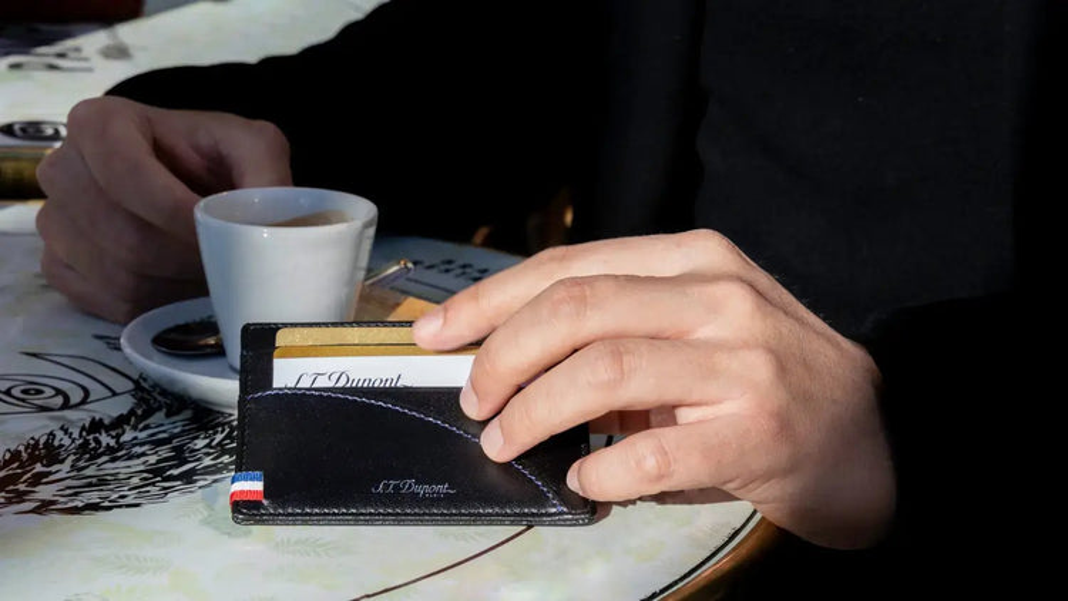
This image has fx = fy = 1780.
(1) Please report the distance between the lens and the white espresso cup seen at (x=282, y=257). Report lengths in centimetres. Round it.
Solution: 59
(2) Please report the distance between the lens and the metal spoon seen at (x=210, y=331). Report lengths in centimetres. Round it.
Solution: 63
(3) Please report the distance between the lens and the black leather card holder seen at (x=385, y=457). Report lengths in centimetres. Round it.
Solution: 52
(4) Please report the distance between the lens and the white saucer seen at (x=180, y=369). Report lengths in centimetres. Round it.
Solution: 60
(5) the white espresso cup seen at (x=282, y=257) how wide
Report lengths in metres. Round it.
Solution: 0.06
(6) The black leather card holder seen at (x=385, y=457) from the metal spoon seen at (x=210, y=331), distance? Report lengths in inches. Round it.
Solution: 5
